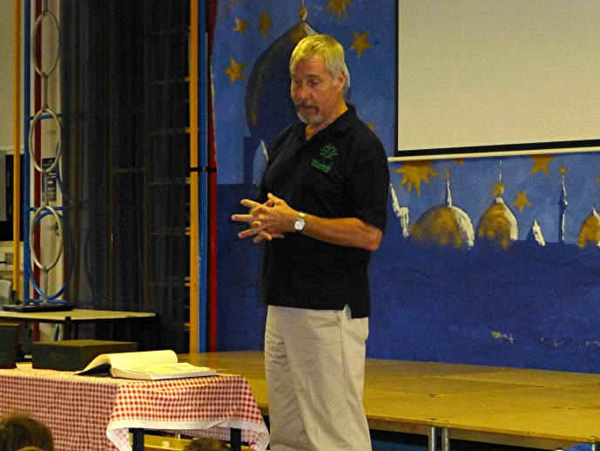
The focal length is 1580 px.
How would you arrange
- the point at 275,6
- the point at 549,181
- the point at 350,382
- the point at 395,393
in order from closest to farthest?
the point at 350,382, the point at 395,393, the point at 549,181, the point at 275,6

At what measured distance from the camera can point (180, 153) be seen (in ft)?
34.7

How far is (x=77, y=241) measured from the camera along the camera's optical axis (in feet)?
37.1

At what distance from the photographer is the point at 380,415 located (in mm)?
5991

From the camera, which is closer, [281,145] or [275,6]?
[281,145]

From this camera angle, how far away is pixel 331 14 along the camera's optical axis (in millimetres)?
9865

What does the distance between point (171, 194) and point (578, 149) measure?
3317 millimetres

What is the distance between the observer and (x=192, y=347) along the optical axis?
10386 millimetres

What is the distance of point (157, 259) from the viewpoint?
1066 centimetres

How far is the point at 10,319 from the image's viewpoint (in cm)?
1027

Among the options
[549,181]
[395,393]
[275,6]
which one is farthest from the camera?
[275,6]

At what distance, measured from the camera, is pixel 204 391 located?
15.3 feet

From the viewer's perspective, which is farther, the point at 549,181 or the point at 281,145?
the point at 549,181

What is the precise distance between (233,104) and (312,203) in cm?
619

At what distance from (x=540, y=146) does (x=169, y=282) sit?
122 inches

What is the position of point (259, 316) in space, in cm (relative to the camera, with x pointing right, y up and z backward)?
(-27, -60, -1045)

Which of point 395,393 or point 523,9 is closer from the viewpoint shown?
point 395,393

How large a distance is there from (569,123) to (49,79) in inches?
194

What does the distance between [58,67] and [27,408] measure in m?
7.16

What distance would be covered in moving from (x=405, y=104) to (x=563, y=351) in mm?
1836

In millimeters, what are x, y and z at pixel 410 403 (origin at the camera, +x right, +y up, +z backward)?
(454, -729, -6490)

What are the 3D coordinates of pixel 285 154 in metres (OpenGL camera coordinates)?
(-0.04, 0.21, -4.66)

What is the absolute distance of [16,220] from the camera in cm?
1199
